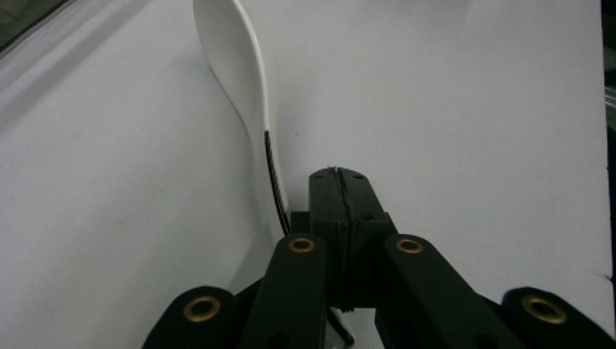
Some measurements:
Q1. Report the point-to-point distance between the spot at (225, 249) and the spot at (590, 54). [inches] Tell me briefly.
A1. Straight line: 8.3 inches.

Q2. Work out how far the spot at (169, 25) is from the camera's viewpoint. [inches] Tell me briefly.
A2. Estimated at 6.0 inches.

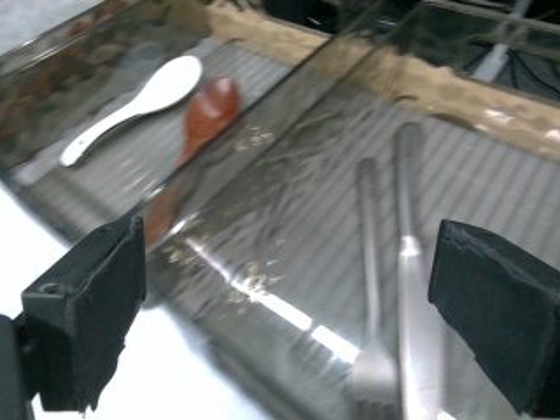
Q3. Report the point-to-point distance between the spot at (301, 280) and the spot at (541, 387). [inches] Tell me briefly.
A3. Straight line: 6.1 inches.

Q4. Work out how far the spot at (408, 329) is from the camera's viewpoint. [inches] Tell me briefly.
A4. Estimated at 8.0 inches.

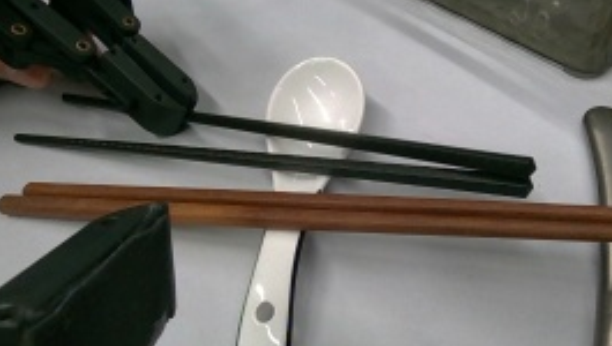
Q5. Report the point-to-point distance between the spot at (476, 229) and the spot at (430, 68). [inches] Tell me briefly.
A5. Straight line: 4.6 inches.

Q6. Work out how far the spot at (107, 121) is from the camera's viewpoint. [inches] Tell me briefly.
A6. Estimated at 10.3 inches.

